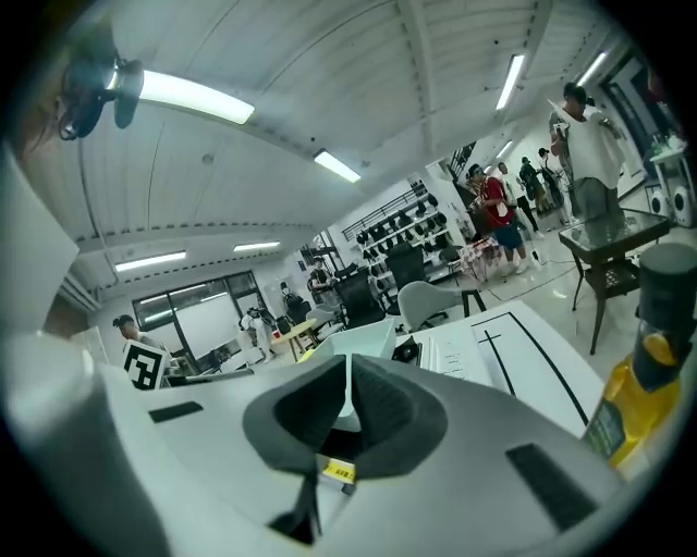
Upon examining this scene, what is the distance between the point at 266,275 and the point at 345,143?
12.028 feet

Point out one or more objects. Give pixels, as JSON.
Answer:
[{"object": "pan", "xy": [365, 339]}]

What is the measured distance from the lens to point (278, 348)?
3106 millimetres

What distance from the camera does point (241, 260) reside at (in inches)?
154.68

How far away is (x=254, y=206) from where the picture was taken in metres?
2.521

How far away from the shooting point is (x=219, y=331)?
337.4 cm

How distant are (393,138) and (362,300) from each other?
2649 mm

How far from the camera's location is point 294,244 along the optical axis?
173.61 inches

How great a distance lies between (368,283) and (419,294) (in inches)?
44.64

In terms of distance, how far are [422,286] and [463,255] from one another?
1.316 metres

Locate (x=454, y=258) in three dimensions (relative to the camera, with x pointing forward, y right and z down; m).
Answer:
(2.594, 1.869, -0.305)

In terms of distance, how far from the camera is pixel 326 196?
130.94 inches

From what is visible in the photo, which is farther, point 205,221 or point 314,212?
point 314,212

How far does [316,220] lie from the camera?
14.374ft

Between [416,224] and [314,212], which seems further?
[314,212]

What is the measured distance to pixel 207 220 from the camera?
2.130 meters

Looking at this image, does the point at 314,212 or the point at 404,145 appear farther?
the point at 314,212

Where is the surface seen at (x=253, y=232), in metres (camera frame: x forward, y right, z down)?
(3.043, -1.958, -0.894)
